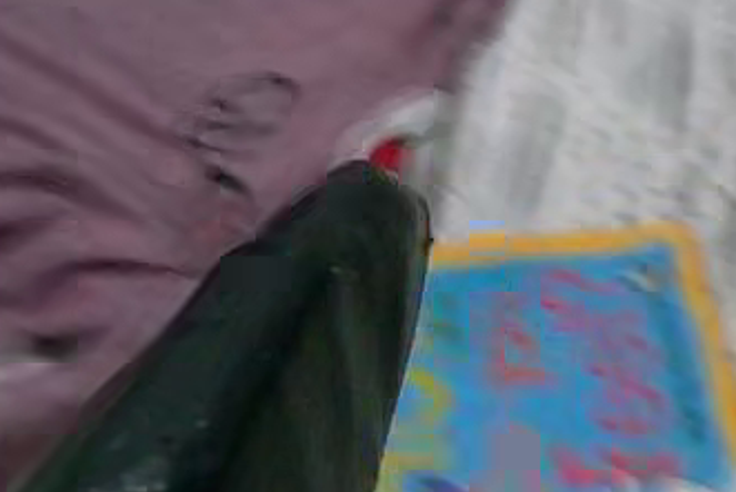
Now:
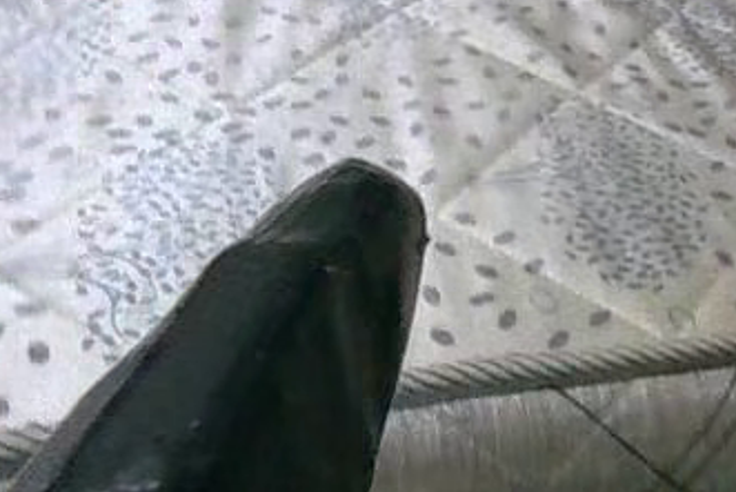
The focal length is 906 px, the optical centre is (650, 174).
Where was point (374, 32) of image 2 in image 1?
out of view
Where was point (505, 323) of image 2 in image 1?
out of view
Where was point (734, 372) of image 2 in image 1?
out of view
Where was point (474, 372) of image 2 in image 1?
out of view
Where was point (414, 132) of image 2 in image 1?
out of view
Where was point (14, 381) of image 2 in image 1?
out of view
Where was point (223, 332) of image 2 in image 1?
on the gripper
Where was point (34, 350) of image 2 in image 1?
out of view
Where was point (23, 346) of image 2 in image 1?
out of view
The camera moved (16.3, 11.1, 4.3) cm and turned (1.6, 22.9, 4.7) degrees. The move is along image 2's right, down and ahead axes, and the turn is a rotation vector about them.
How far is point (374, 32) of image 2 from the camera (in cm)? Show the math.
In image 1: out of view, so can't triangulate
Estimated depth ≈ 41.9 cm
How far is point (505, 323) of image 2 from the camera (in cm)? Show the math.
In image 1: out of view, so can't triangulate
Estimated depth ≈ 30.5 cm
